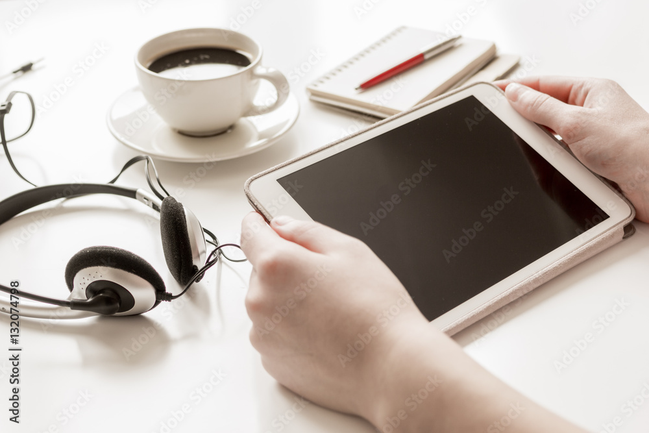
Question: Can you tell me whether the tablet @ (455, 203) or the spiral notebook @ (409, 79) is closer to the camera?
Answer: The tablet.

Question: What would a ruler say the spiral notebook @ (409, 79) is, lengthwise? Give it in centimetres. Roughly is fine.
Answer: 17 cm.

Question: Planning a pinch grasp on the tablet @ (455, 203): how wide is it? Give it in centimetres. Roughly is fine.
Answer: 15 cm.

